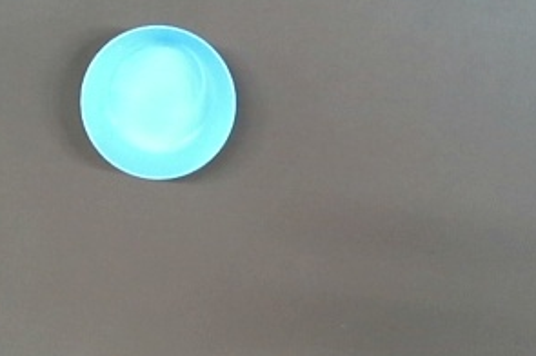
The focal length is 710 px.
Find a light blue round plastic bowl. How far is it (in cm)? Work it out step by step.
Location: (158, 102)
Opposite edges: (80, 102), (235, 102)
Apparent size = 235 − 80 = 155 px
True size ≈ 12.1 cm
Distance from the camera = focal length × true size / apparent size = 710 × 12.1 / 155 = 55.4 cm
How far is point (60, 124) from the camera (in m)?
0.586
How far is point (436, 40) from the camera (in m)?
0.580
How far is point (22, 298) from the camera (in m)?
0.622
